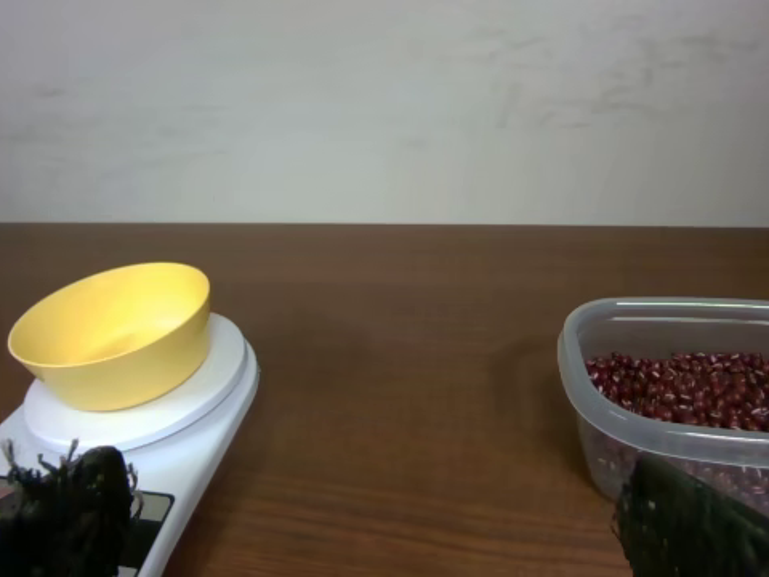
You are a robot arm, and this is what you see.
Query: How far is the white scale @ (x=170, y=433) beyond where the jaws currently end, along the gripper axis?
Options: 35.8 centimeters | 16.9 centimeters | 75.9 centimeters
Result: 16.9 centimeters
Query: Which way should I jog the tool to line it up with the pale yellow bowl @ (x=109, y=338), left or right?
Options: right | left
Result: left
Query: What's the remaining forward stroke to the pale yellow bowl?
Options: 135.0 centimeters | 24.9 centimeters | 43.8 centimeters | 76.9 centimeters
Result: 24.9 centimeters
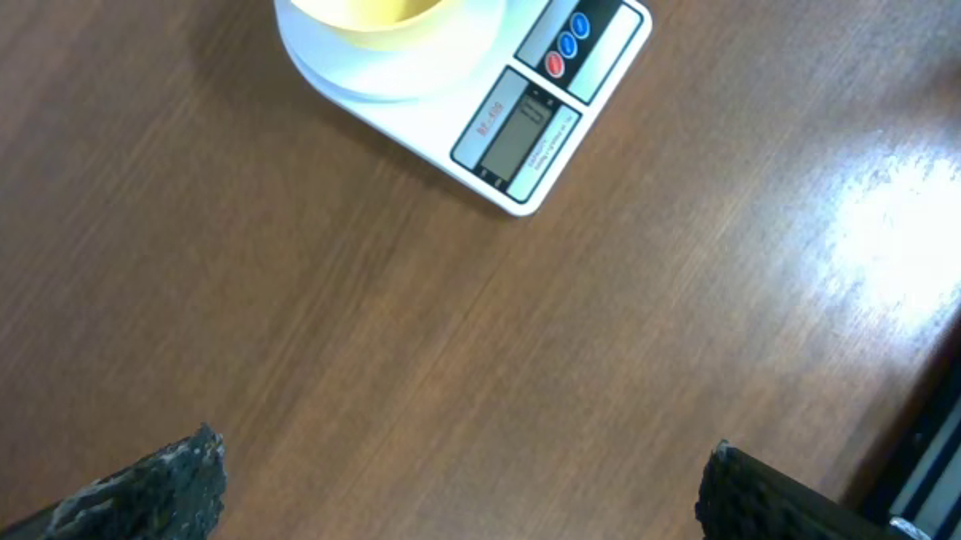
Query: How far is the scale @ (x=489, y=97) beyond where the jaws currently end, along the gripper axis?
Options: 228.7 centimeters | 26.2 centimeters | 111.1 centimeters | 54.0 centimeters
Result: 26.2 centimeters
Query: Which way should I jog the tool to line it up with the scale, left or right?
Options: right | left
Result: right
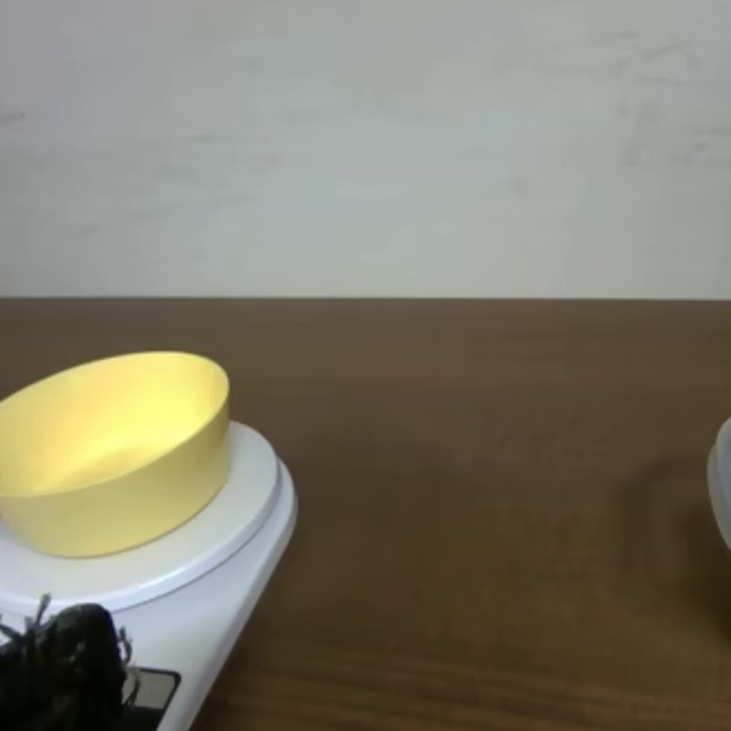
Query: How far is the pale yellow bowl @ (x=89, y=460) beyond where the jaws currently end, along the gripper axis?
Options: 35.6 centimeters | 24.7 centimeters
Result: 24.7 centimeters
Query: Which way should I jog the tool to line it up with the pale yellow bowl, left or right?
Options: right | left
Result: left
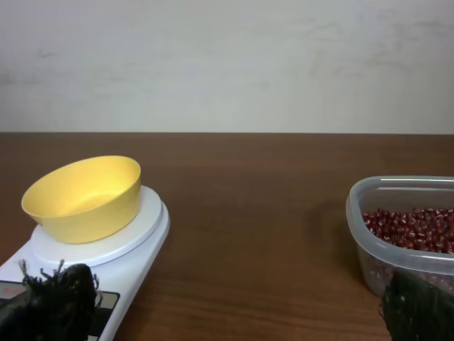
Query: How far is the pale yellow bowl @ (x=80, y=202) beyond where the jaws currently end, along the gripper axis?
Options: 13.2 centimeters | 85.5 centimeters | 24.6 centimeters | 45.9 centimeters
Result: 24.6 centimeters
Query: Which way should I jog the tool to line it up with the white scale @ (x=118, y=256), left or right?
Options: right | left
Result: left
